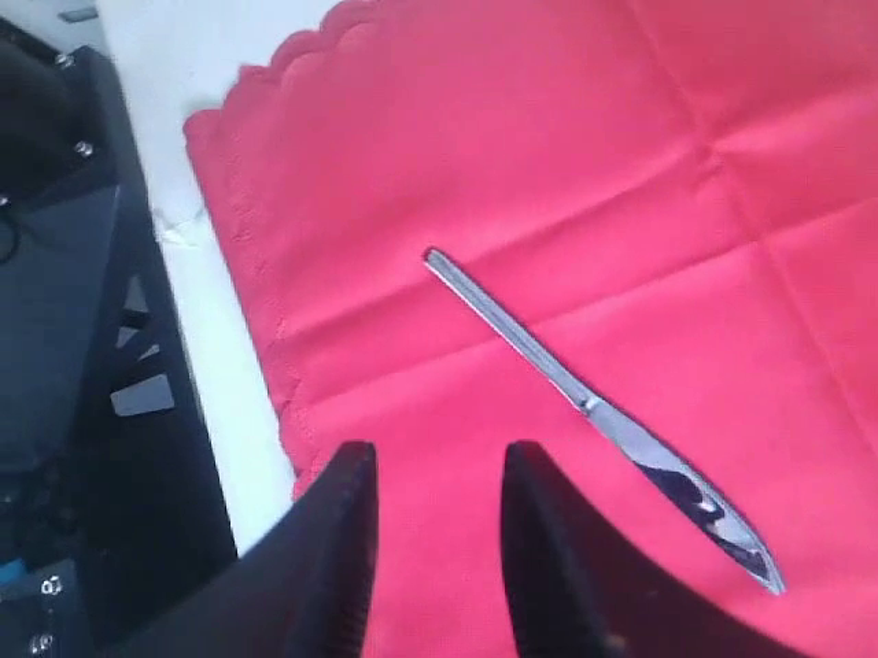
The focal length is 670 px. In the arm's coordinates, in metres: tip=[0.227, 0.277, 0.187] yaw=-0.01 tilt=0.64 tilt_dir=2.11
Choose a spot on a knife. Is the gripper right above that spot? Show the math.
Knife: at (678, 480)
Spot straight below the gripper: (591, 456)
Error right in the picture ≈ 0.036 m
Error up in the picture ≈ -0.009 m
Picture right, in the arm's axes = (cos(yaw), sin(yaw)) = (cos(-0.01), sin(-0.01)) = (1.000, -0.010)
Picture up, in the arm's axes = (-sin(yaw), cos(yaw)) = (0.010, 1.000)
Move = error right * picture right + error up * picture up = 0.036 * (1.000, -0.010) + (-0.009) * (0.010, 1.000) = (0.036, -0.009) m
Goal = tip + move = (0.227, 0.277) + (0.036, -0.009) = (0.263, 0.268) m
Distance to move = sqrt(0.036^2 + (-0.009)^2) = 0.037 m
Lined up (within 0.02 m)? 0.037 >= 0.02, so no
